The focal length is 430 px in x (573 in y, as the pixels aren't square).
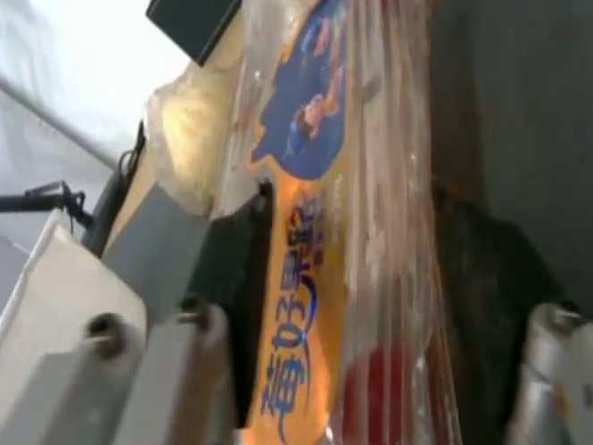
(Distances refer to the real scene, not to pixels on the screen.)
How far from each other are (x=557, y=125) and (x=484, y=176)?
0.084 feet

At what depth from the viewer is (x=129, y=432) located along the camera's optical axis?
0.063m

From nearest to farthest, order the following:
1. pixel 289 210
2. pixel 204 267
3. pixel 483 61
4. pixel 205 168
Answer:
pixel 204 267 < pixel 289 210 < pixel 483 61 < pixel 205 168

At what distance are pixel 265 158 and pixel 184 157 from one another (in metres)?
0.185

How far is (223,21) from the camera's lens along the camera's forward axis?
0.598 metres

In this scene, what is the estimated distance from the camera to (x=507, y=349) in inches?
3.33

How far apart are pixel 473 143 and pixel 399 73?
0.171 ft

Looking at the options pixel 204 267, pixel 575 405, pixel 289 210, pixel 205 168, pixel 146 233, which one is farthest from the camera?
pixel 146 233

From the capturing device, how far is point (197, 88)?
32.1cm

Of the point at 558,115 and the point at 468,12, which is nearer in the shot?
the point at 558,115

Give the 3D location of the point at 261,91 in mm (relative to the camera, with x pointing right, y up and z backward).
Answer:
(-13, 37, -164)

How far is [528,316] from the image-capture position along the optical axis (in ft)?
0.272

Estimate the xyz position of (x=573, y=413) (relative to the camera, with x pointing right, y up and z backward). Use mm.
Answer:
(50, -26, -75)

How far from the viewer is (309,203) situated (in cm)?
12.4

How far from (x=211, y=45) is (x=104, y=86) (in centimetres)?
35.8

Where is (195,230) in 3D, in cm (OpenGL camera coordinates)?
(-8.2, -0.5, -36.1)

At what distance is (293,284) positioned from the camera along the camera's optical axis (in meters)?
0.119

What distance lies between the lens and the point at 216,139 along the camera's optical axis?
12.14 inches

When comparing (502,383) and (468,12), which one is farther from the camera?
(468,12)

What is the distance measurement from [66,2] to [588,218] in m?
0.864

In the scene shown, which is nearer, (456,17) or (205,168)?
(456,17)

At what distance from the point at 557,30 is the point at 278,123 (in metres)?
0.101

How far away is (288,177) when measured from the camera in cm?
13.3
